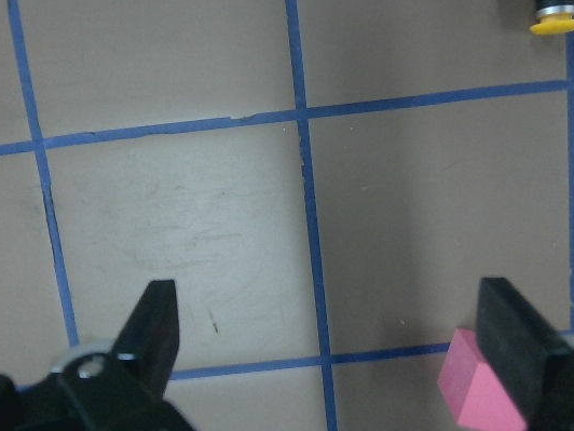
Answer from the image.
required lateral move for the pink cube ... right
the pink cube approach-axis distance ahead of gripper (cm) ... 23.5
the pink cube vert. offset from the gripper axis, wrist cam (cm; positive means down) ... 21.2
